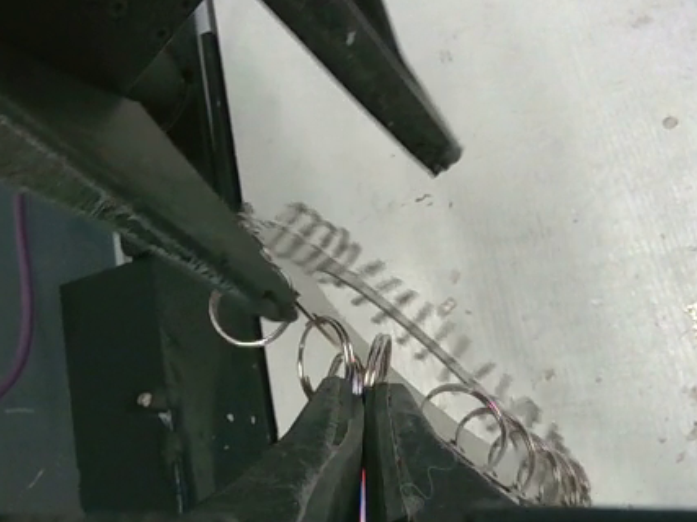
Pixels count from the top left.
Estimate the camera's range to the surface at (126, 511). [cm] Approximately 41.4 centimeters
How much distance separates the camera from the surface at (273, 411) (cm)? Approximately 40.1 centimeters
Is it the case that the surface at (150, 222) is closer to the camera than the surface at (640, 499)? Answer yes or no. Yes
At what distance from the camera does the surface at (691, 297) appear (cm)? Approximately 32.9 centimeters
